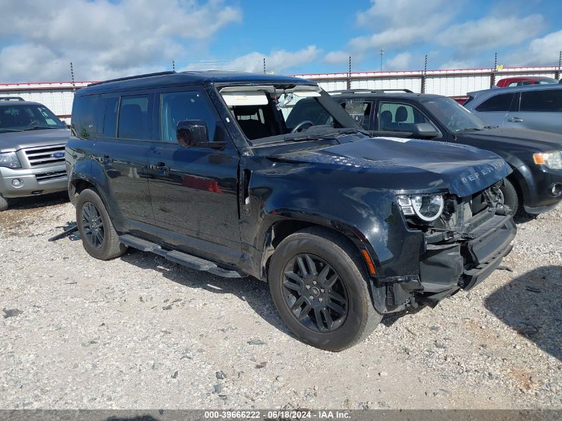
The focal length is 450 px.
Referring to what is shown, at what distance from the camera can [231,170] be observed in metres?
3.64

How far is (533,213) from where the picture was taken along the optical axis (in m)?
5.95

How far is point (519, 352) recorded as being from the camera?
3228mm

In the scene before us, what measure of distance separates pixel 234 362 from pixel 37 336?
1.75 metres

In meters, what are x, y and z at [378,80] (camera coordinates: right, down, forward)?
(4.53, -6.03, 20.97)

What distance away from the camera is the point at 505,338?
3.42 m

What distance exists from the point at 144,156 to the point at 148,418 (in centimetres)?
251

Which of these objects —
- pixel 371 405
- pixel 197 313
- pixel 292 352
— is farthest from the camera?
pixel 197 313

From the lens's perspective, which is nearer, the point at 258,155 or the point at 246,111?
the point at 258,155

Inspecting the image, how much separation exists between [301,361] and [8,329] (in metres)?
2.58

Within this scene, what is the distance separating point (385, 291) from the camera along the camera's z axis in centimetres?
299

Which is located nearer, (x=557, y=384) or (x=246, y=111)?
(x=557, y=384)

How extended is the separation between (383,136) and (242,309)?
3.57m

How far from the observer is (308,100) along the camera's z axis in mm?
4938

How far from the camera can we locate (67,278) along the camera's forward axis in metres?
5.01

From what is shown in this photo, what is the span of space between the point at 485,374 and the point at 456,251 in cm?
84

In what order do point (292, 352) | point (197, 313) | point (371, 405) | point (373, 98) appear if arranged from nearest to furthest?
point (371, 405) < point (292, 352) < point (197, 313) < point (373, 98)

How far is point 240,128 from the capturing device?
378 cm

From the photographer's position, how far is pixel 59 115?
1849cm

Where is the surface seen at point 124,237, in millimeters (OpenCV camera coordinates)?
(-1751, 305, 5038)

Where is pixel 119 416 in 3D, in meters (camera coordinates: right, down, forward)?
(-0.99, 1.26, 2.76)

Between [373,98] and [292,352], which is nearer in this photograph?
[292,352]

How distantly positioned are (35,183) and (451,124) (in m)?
7.03
